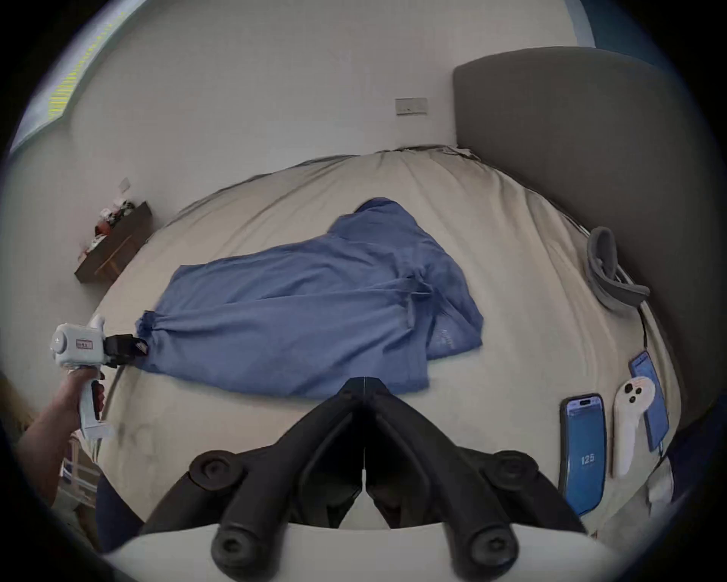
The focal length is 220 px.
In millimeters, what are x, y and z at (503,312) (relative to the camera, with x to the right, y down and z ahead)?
(191, 28, 253)

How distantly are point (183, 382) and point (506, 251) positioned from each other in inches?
23.21

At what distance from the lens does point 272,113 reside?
84.9 cm

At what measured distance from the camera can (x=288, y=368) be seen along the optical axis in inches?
9.51

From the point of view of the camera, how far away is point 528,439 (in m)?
0.141

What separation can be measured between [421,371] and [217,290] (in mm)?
405

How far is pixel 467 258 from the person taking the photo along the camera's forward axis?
336 mm

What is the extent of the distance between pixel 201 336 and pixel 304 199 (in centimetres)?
51.3

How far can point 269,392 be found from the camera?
22.2 centimetres

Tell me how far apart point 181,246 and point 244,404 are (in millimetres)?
729

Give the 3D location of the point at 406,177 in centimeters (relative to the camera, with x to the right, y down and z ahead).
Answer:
(14.5, -38.9, 65.9)

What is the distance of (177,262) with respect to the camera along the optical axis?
0.524 meters

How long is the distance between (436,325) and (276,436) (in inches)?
8.90

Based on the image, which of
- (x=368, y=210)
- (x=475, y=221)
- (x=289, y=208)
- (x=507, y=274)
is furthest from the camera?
(x=289, y=208)

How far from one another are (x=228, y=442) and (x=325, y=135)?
4.327 feet

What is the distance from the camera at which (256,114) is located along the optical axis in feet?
2.738

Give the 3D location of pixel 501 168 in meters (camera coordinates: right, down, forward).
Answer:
(0.555, -0.493, 0.657)

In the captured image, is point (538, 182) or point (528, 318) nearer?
point (528, 318)

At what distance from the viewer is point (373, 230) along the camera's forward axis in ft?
1.378

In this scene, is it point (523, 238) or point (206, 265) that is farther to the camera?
point (206, 265)

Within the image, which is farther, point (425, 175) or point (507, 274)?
point (425, 175)

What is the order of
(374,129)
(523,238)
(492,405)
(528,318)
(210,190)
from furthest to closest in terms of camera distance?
1. (210,190)
2. (374,129)
3. (523,238)
4. (528,318)
5. (492,405)

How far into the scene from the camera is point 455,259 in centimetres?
33.8
